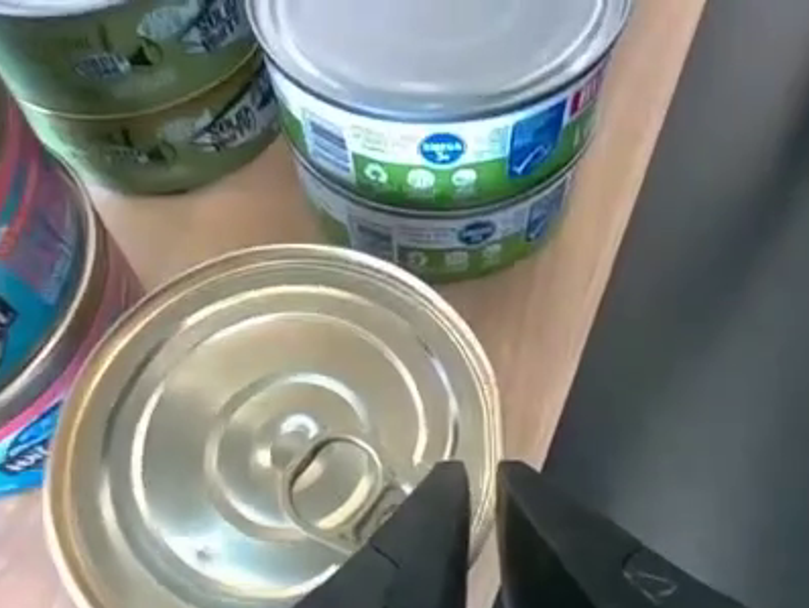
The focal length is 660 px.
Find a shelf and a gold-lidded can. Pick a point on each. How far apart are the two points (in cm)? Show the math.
Shelf: pixel (631, 184), depth ≈ 20.6 cm
Gold-lidded can: pixel (275, 440), depth ≈ 13.0 cm
Gap across the image ≈ 11.9 cm
Depth gap = 20.6 − 13.0 = 7.6 cm
Total distance = √(gap across the image² + depth gap²) = √(11.9² + 7.6²) = 14.1 cm
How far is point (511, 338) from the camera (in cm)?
18.6
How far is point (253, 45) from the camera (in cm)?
18.0
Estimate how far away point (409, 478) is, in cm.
12.6
